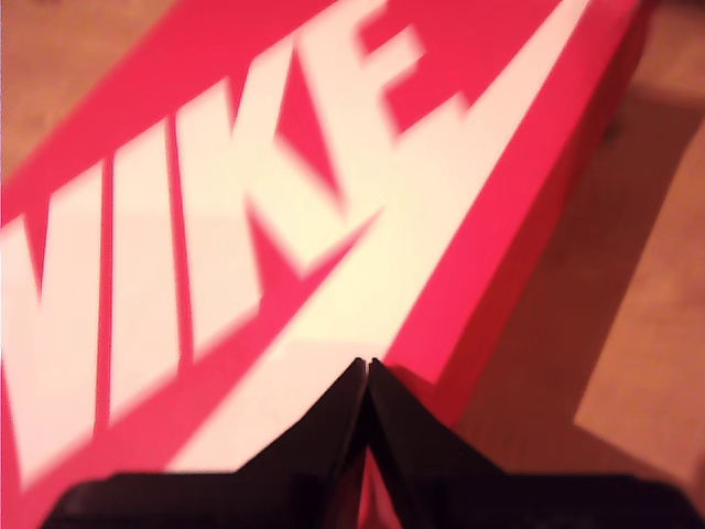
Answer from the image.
As for pixel (610, 86) and pixel (553, 164), the farther away is pixel (610, 86).
Seen from the camera, of pixel (600, 325) and pixel (281, 130) the further one is pixel (600, 325).
The actual distance between pixel (402, 499) and pixel (610, 86) is close to 178 mm.
